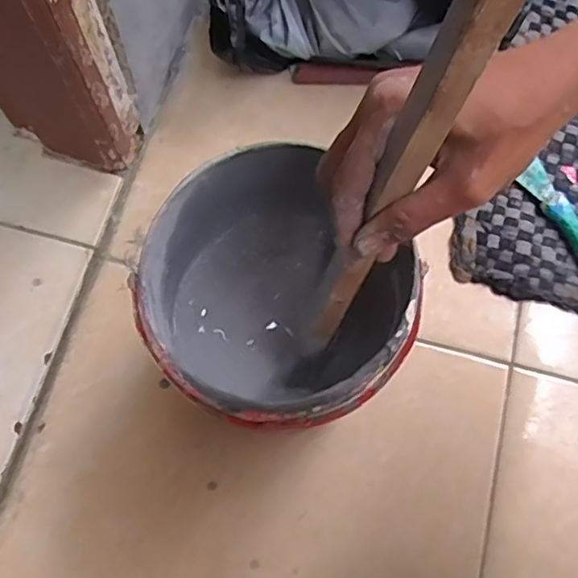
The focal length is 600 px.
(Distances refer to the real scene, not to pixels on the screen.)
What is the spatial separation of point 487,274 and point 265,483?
285mm

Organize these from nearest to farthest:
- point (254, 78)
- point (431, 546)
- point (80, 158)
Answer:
point (431, 546) → point (80, 158) → point (254, 78)

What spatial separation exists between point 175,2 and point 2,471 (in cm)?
47.3

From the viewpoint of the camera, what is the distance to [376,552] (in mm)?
508

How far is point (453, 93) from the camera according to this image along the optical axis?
0.227 metres

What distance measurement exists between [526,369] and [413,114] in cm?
37.8

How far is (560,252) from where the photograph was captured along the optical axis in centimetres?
58.7

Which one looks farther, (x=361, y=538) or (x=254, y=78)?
(x=254, y=78)

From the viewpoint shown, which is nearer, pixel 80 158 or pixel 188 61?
pixel 80 158

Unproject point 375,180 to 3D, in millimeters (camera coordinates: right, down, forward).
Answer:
(40, -50, 278)

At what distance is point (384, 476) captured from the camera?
1.728 ft

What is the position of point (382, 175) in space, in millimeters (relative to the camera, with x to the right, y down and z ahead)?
(43, -52, 276)

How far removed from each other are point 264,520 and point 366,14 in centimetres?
48.6

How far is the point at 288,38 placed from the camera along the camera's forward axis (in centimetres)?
60.4

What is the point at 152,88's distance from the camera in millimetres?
592

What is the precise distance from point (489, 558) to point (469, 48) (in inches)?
17.41

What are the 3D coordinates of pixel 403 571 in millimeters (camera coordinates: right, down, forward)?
(96, 238, 503)

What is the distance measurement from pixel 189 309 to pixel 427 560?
29.2cm

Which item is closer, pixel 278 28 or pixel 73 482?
pixel 73 482

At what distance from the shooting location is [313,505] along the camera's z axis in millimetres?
520

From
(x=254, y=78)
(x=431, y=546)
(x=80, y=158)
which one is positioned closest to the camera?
(x=431, y=546)

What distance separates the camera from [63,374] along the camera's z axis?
0.543 metres

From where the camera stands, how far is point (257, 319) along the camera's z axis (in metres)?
0.473
